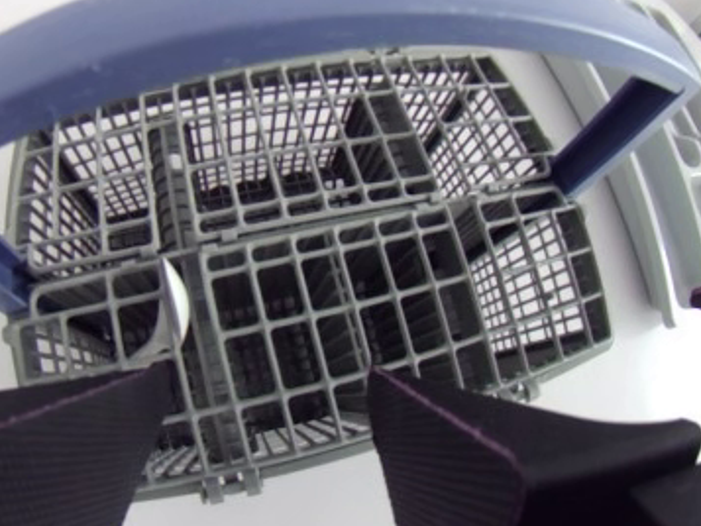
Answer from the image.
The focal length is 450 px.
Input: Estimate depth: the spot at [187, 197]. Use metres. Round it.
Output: 0.14
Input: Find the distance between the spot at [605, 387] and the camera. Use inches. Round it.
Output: 12
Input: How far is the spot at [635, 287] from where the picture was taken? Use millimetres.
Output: 327
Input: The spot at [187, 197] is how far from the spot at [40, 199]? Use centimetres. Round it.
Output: 5
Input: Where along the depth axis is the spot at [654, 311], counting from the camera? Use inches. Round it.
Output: 13
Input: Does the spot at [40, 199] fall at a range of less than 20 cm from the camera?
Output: yes
